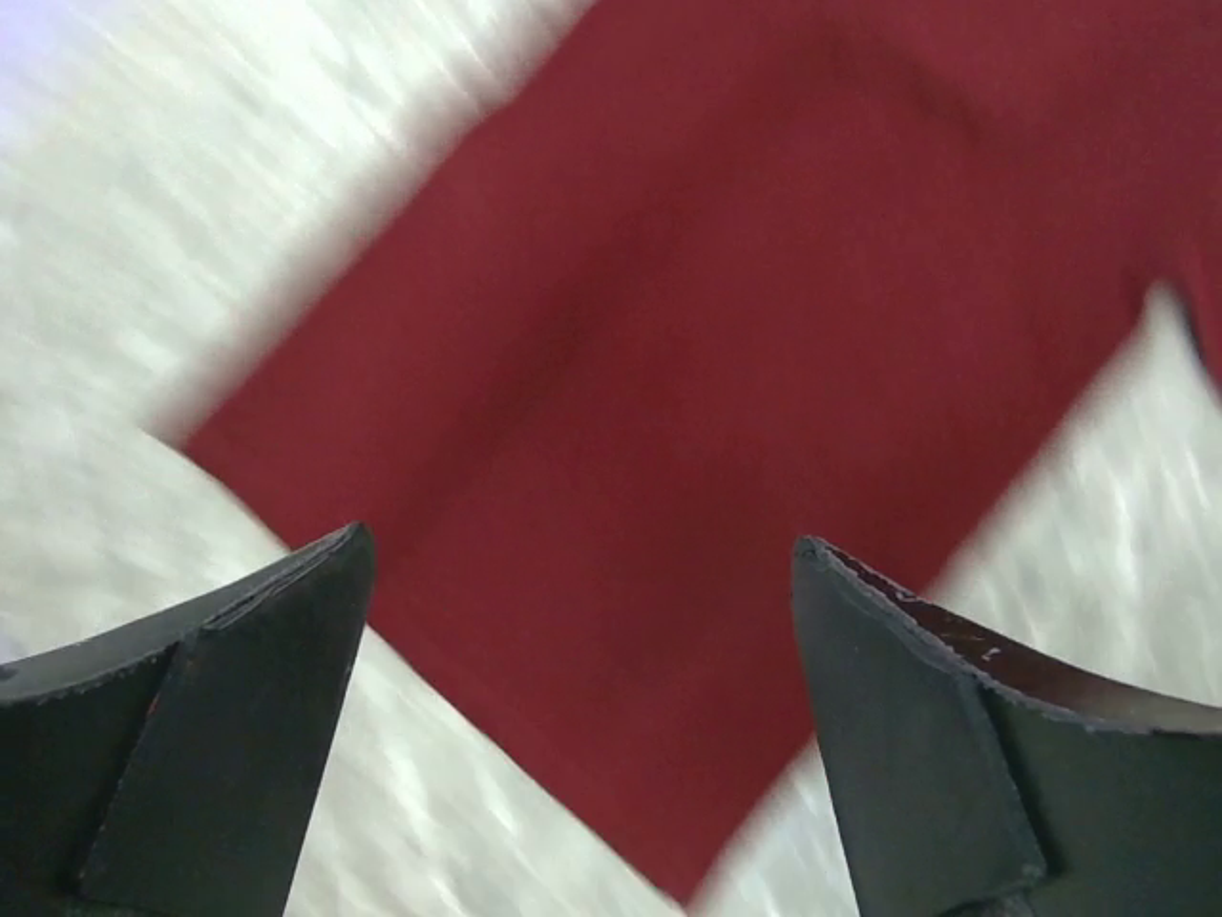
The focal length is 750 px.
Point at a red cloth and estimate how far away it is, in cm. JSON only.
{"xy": [778, 272], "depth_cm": 36.8}
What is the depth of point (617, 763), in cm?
35.4
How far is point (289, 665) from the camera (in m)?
0.112
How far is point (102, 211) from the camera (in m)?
0.419
